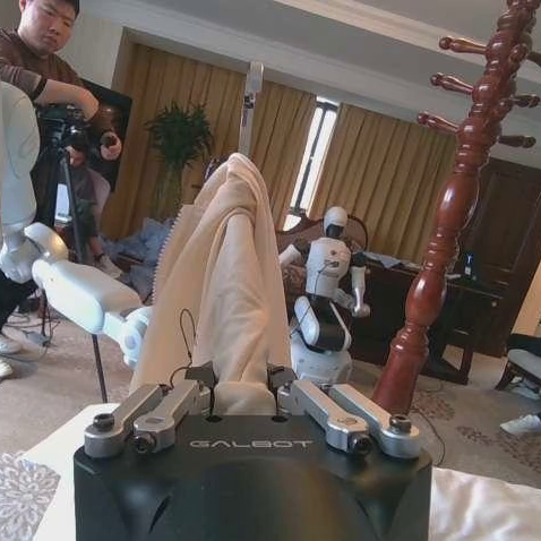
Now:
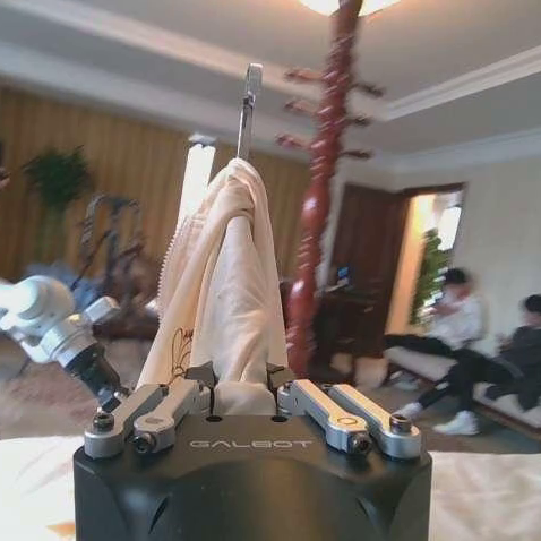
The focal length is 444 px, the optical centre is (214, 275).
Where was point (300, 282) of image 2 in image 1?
[422, 281]
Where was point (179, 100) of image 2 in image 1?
[308, 59]
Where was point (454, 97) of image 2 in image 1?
out of view
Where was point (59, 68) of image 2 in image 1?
[189, 24]
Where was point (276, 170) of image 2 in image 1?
[406, 139]
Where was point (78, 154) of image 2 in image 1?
[200, 113]
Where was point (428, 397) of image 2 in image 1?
out of view
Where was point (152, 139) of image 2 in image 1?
[274, 100]
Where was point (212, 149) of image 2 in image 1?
[337, 113]
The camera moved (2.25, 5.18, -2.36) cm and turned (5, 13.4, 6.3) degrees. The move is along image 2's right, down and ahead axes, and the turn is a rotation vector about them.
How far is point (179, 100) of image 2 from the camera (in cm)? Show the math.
Same point in image 1: (308, 59)
Lens distortion: small
With the camera's turn undone = (308, 59) rotated by (-5, -13.4, -6.3) degrees = (181, 105)
Parallax in y = 105 − 100 = 5 px, too small to triangulate
Depth by eye ≈ 454.3 cm
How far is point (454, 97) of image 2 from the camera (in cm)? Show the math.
Same point in image 1: out of view, so can't triangulate
Depth by eye ≈ 341.3 cm
